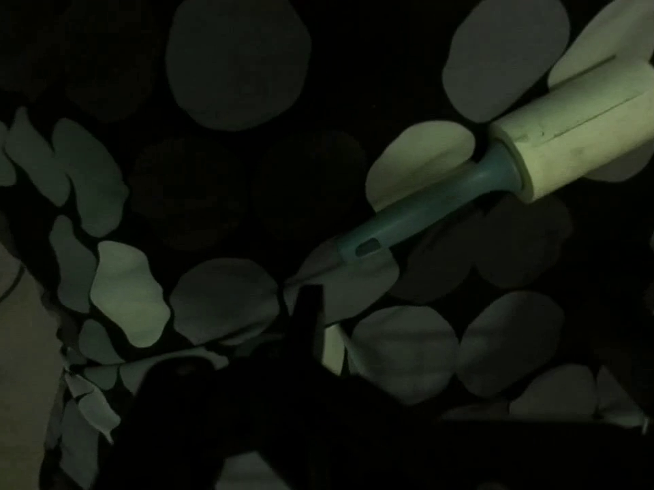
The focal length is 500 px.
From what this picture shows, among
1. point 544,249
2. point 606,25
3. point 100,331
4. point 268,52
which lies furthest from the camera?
point 100,331

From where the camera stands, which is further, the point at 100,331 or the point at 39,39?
the point at 100,331

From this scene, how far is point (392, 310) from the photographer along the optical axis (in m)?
0.385

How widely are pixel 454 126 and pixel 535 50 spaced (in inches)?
2.79

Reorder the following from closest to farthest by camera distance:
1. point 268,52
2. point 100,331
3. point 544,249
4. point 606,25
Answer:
point 268,52 < point 606,25 < point 544,249 < point 100,331

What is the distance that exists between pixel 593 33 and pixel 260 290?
11.36 inches

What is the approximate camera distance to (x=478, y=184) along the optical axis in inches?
13.25

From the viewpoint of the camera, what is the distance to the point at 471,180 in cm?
33.7

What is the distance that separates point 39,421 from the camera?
1.363m

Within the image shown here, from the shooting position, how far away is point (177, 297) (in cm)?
37.1

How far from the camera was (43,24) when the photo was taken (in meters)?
0.314

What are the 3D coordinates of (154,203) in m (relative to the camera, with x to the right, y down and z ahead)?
(-0.113, -0.027, 0.339)

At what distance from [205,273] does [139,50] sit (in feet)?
0.487

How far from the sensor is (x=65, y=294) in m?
0.434

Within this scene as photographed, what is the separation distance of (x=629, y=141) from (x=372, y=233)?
0.180 metres

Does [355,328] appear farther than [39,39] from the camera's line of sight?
Yes

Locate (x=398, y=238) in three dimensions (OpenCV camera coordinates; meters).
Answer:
(0.050, -0.004, 0.345)

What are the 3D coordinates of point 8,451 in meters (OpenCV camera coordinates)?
(-0.837, 0.547, 1.382)

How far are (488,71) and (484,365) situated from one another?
0.237 m

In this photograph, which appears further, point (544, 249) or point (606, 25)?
point (544, 249)

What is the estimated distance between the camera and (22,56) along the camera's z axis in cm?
33.4

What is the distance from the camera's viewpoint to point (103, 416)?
19.51 inches

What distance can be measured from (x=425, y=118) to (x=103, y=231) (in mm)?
240
